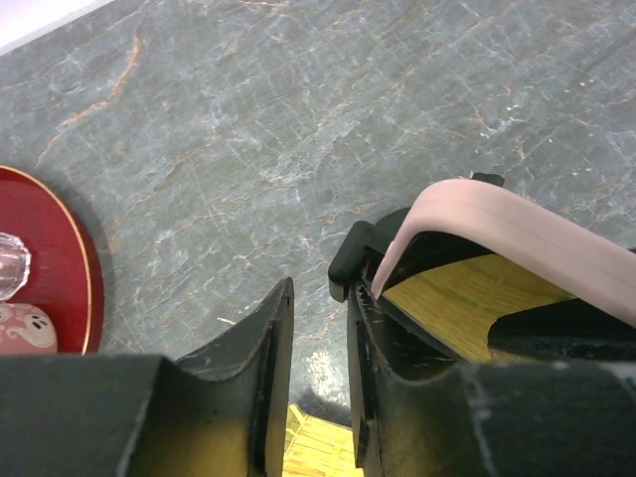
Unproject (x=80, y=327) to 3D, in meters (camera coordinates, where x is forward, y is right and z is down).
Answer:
(0.357, -0.224, 0.081)

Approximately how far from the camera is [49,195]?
1.262 ft

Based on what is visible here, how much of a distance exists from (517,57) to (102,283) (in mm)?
427

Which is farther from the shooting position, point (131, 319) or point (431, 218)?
point (131, 319)

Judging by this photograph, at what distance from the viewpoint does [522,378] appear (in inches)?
1.32

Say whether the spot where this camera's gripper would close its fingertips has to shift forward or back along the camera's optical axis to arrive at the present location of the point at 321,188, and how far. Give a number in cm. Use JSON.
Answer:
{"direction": "forward", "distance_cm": 19.5}

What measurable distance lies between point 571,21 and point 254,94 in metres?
0.284

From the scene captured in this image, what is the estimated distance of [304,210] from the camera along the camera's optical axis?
34.4 cm

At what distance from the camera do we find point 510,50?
334 millimetres

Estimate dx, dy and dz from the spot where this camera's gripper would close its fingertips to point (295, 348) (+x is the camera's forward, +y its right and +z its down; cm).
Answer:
(17.6, -2.2, 7.2)

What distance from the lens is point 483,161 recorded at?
0.322 meters

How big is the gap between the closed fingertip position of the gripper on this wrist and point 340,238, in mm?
186

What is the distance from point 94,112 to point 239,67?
0.533ft

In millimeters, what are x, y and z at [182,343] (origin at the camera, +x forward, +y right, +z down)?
(344, -126, 92)

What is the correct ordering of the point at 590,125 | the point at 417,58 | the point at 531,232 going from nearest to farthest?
the point at 531,232 < the point at 590,125 < the point at 417,58

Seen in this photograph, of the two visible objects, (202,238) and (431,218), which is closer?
(431,218)

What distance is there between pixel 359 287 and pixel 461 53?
298 millimetres

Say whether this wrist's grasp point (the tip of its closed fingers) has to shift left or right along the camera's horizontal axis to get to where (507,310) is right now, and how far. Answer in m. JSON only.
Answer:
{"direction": "right", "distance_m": 0.048}

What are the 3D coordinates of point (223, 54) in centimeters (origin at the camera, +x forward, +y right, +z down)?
(38.5, -10.0, -18.5)

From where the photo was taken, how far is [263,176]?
1.169ft

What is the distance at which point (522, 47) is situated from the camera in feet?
1.090

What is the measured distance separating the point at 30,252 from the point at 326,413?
1.080 feet

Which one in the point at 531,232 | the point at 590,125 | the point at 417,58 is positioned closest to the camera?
the point at 531,232

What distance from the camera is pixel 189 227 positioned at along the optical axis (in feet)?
1.186

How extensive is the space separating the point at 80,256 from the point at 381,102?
1.037 feet

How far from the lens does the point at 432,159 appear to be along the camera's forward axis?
330mm
